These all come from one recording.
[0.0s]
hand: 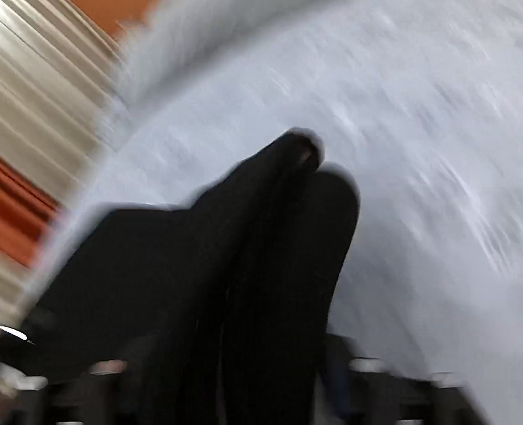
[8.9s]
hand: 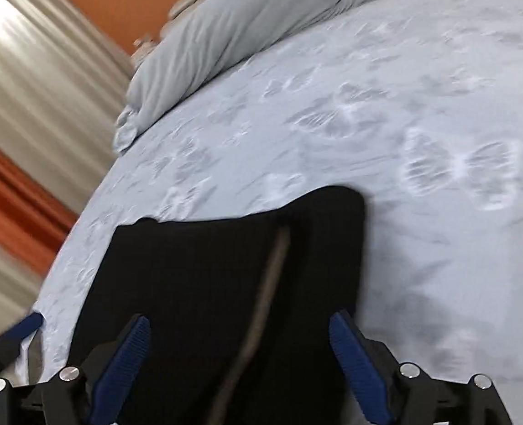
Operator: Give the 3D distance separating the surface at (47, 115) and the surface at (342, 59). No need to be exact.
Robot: approx. 180 cm
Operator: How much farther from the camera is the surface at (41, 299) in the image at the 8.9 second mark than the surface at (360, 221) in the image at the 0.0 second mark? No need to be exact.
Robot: 37 cm
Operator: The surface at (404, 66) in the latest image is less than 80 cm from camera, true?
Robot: yes
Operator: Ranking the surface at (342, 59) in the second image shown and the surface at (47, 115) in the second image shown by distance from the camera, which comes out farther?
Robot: the surface at (47, 115) in the second image shown
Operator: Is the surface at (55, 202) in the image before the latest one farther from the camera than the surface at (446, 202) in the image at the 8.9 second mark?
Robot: yes
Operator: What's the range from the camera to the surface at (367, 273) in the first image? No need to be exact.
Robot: approx. 18 cm
